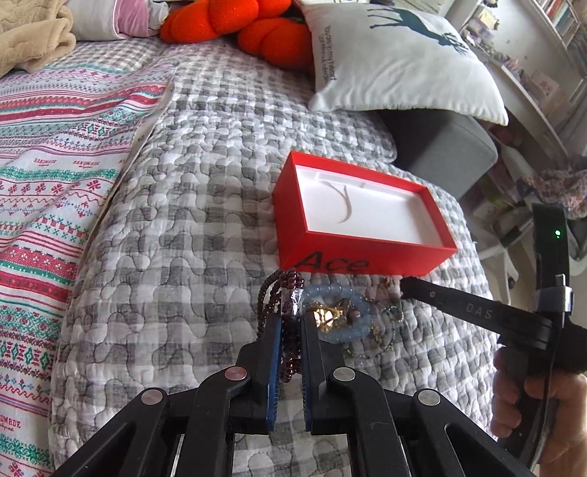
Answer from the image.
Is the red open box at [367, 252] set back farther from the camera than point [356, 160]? No.
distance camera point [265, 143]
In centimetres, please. 32 cm.
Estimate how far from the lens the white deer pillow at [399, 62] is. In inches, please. 14 in.
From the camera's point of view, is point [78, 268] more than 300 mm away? No.
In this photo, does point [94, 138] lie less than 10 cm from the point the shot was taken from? No.
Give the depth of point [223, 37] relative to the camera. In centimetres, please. 59 cm.
